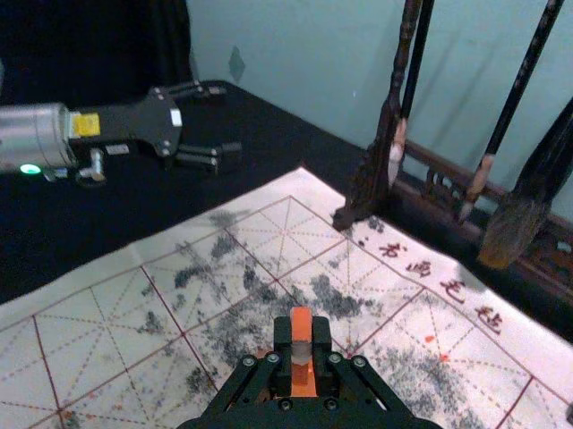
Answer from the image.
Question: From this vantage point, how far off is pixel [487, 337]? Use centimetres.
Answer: 28.6 centimetres

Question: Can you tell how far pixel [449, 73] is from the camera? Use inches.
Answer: 15.7 inches

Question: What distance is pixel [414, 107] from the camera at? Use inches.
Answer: 17.7 inches

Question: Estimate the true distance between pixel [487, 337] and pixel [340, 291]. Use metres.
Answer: 0.126 metres

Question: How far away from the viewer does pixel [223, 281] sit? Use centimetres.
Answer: 34.5 centimetres

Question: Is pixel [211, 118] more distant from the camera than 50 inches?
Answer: no

